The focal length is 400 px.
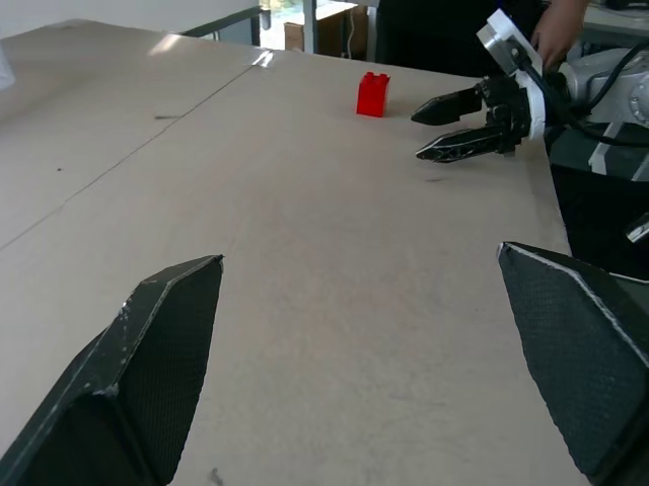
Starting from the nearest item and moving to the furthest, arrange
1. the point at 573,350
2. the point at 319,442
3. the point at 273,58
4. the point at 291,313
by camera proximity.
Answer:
1. the point at 573,350
2. the point at 319,442
3. the point at 291,313
4. the point at 273,58

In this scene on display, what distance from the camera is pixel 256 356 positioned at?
0.23 m

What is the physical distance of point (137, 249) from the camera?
0.958 feet

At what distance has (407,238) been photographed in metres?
0.30

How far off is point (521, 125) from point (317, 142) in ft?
0.65

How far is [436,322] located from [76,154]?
379mm

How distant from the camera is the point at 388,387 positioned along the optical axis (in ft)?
0.69

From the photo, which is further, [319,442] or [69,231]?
[69,231]

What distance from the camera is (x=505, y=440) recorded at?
18.9 centimetres

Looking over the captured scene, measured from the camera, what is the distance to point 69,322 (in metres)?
0.24

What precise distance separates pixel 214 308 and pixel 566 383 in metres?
0.08

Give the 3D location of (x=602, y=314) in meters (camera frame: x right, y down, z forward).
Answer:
(0.046, 0.012, 0.065)

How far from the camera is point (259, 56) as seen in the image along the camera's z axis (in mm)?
638

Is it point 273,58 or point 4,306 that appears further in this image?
point 273,58

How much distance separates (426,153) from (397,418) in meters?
0.26

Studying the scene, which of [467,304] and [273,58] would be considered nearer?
[467,304]

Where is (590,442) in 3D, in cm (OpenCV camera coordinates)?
(4.5, 3.4, 6.6)

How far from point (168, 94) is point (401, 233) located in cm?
38.1

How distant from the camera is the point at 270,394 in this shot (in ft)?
0.68

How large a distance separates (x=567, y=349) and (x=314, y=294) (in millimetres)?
195

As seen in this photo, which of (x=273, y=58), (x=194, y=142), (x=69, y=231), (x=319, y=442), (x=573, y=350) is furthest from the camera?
(x=273, y=58)

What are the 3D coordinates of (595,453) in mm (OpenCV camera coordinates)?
(45, 35, 65)

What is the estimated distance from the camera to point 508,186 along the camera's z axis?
358 mm
